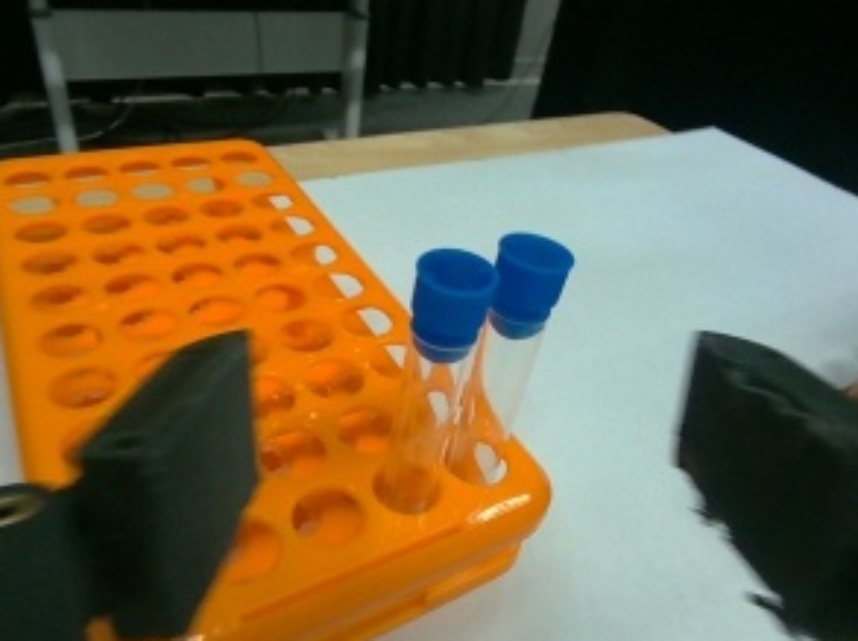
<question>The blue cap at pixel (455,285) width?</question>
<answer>0.6 in</answer>
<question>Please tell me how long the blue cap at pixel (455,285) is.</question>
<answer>0.9 in</answer>
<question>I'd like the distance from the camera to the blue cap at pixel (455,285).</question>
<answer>5.0 in</answer>
